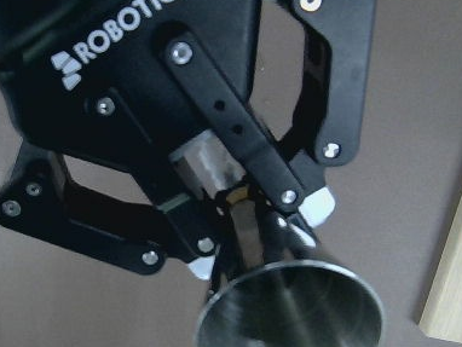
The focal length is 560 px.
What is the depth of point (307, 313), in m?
0.165
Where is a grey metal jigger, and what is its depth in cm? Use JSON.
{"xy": [289, 327], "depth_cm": 16.7}
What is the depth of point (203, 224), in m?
0.183
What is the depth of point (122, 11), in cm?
15.1
